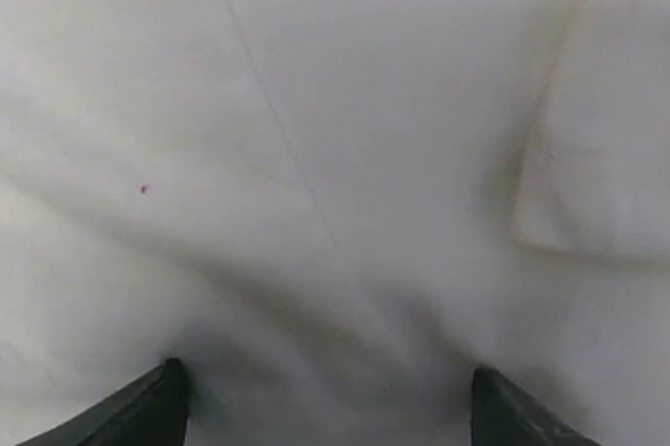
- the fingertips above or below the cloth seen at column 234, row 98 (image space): Below.
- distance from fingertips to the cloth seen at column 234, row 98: 6 centimetres.
